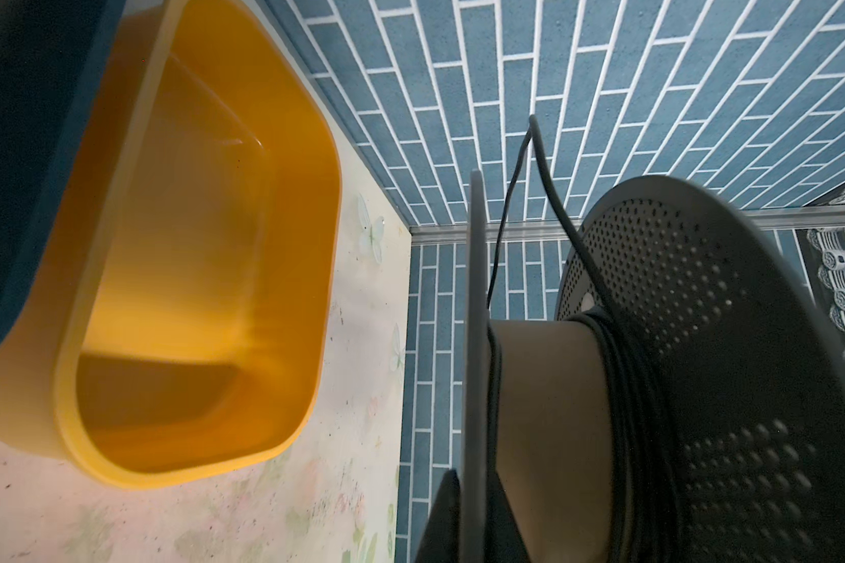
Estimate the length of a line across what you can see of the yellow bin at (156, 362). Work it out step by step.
True size ≈ 23.9 cm
Opposite edges: (112, 484), (280, 52)
Size in the image = √((280 − 112)² + (484 − 52)²) = 464 px
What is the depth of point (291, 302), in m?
0.285
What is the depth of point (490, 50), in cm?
38.7
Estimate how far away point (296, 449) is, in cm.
34.6
